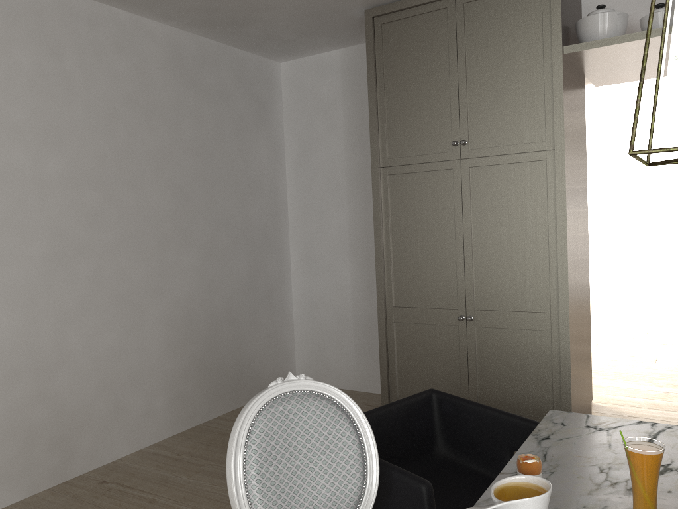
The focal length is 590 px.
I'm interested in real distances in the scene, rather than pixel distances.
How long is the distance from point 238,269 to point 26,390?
152cm

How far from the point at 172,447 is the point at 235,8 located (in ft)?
7.94

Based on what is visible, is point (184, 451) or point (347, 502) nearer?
point (347, 502)

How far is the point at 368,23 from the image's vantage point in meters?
3.29

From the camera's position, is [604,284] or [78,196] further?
[604,284]

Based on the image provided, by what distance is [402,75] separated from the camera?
3238mm

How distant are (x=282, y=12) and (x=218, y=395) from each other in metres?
2.33

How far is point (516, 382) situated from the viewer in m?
3.02

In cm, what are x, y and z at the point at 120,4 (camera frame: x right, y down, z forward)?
(-114, -130, 307)

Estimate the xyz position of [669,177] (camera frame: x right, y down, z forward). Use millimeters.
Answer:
(4241, -991, 7544)

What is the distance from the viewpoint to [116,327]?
122 inches

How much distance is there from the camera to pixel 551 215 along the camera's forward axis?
2.86m

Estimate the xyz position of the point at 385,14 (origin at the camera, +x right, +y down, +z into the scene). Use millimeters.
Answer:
(255, -1329, 3259)

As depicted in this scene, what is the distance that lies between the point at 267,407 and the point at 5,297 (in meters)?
1.83

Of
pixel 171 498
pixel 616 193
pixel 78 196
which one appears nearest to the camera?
pixel 171 498

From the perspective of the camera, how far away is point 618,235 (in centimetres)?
838

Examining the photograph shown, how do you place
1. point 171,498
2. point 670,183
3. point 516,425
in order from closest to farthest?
1. point 516,425
2. point 171,498
3. point 670,183

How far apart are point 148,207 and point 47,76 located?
0.83 meters

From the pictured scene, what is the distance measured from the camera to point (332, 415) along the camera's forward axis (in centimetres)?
138

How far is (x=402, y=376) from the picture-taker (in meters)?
3.37

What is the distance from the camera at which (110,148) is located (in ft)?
10.1

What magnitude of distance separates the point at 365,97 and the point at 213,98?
100 centimetres

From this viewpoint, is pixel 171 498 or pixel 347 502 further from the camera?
pixel 171 498
